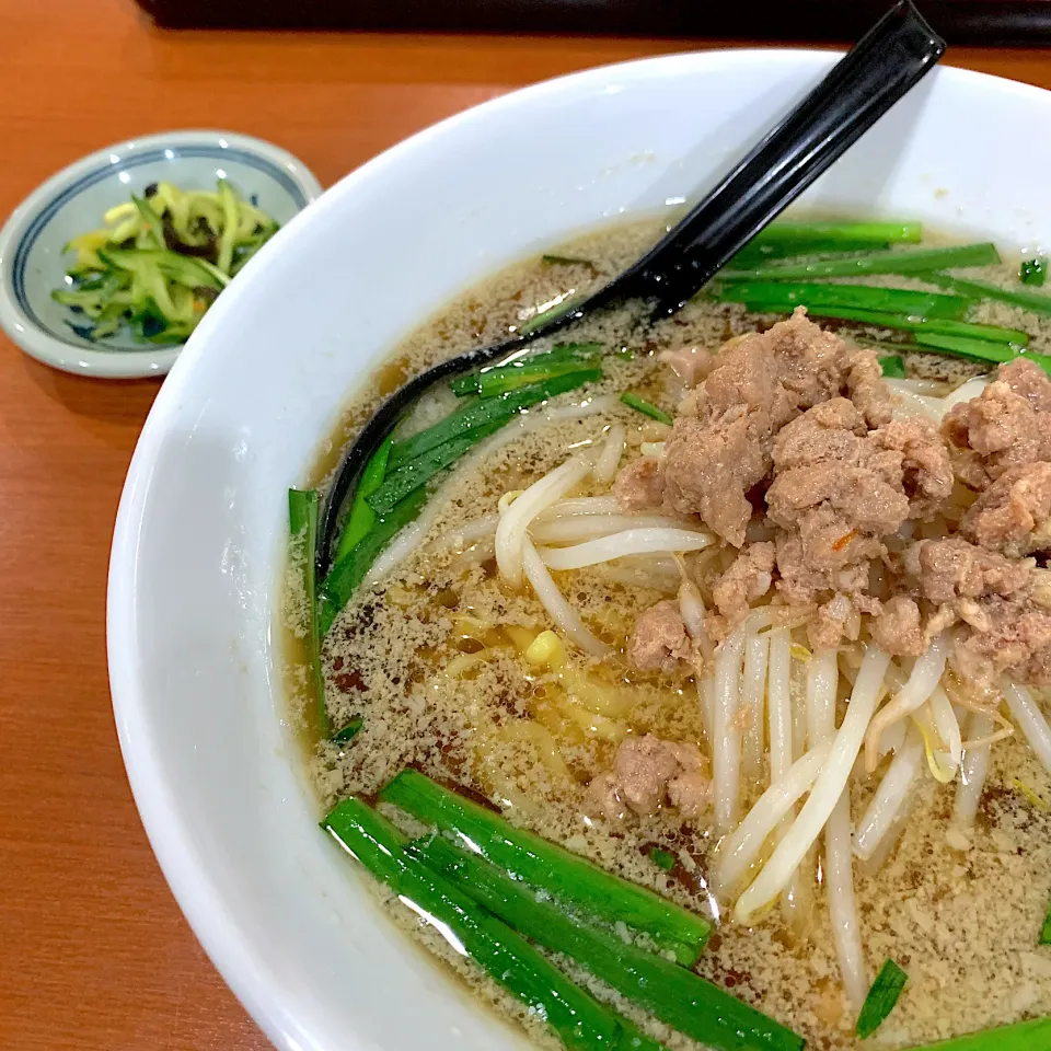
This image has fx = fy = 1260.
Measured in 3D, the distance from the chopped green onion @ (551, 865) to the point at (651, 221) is 134mm.
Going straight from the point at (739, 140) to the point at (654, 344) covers 43mm.
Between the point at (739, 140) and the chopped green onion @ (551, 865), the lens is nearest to the chopped green onion @ (551, 865).
